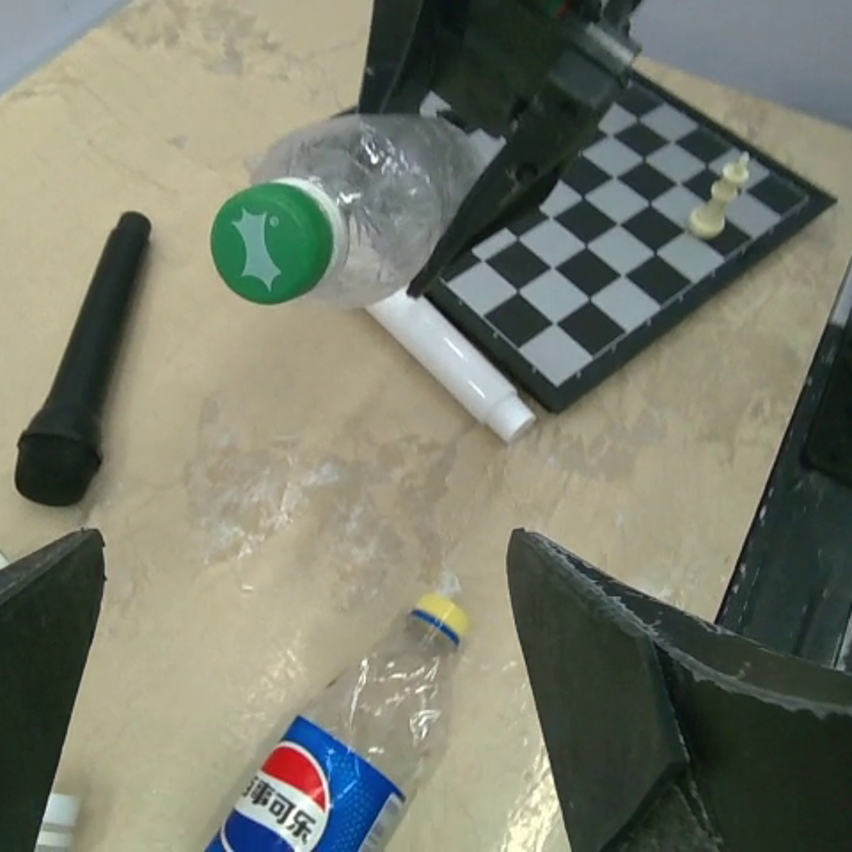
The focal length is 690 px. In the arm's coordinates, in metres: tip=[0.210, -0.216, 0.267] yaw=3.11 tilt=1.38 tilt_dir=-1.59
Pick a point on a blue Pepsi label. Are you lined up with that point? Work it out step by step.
Blue Pepsi label: pixel (316, 797)
Spot straight below the gripper: (335, 708)
Offset right in the picture ≈ -0.008 m
Offset up in the picture ≈ -0.038 m
Picture right, in the arm's axes = (cos(yaw), sin(yaw)) = (cos(3.11), sin(3.11)) = (-1.000, 0.032)
Picture up, in the arm's axes = (-sin(yaw), cos(yaw)) = (-0.032, -1.000)
Move = offset right × picture right + offset up × picture up = -0.008 × (-1.000, 0.032) + (-0.038) × (-0.032, -1.000) = (0.009, 0.038) m
New position = tip + move = (0.210, -0.216) + (0.009, 0.038) = (0.219, -0.178) m
Distance to move = √(0.009² + 0.038²) = 0.039 m
Lined up (within 0.02 m)? 0.039 ≥ 0.02, so no
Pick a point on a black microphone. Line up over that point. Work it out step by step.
Black microphone: pixel (59, 444)
Spot straight below the gripper: (335, 708)
Offset right in the picture ≈ -0.160 m
Offset up in the picture ≈ 0.143 m
Picture right, in the arm's axes = (cos(yaw), sin(yaw)) = (cos(3.11), sin(3.11)) = (-1.000, 0.032)
Picture up, in the arm's axes = (-sin(yaw), cos(yaw)) = (-0.032, -1.000)
Move = offset right × picture right + offset up × picture up = -0.160 × (-1.000, 0.032) + 0.143 × (-0.032, -1.000) = (0.155, -0.148) m
New position = tip + move = (0.210, -0.216) + (0.155, -0.148) = (0.365, -0.364) m
Distance to move = √(0.155² + (-0.148)²) = 0.214 m
Lined up already (within 0.02 m)? 0.214 ≥ 0.02, so no
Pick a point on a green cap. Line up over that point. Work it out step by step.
Green cap: pixel (272, 235)
Spot straight below the gripper: (335, 708)
Offset right in the picture ≈ -0.007 m
Offset up in the picture ≈ 0.072 m
Picture right, in the arm's axes = (cos(yaw), sin(yaw)) = (cos(3.11), sin(3.11)) = (-1.000, 0.032)
Picture up, in the arm's axes = (-sin(yaw), cos(yaw)) = (-0.032, -1.000)
Move = offset right × picture right + offset up × picture up = -0.007 × (-1.000, 0.032) + 0.072 × (-0.032, -1.000) = (0.005, -0.072) m
New position = tip + move = (0.210, -0.216) + (0.005, -0.072) = (0.215, -0.288) m
Distance to move = √(0.005² + (-0.072)²) = 0.072 m
Lined up already (within 0.02 m)? 0.072 ≥ 0.02, so no
